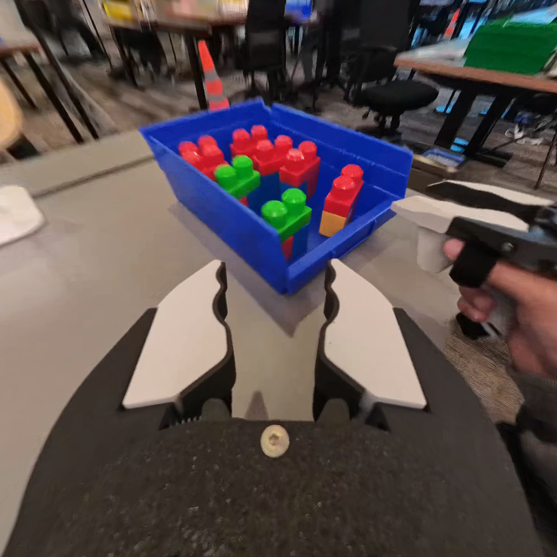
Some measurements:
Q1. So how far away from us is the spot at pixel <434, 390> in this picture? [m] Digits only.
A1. 0.06

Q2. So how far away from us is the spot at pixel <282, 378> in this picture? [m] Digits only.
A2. 0.21

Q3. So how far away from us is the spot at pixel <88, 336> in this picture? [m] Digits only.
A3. 0.24

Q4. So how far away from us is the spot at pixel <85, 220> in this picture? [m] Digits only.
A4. 0.35

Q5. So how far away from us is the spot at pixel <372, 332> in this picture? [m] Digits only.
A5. 0.08

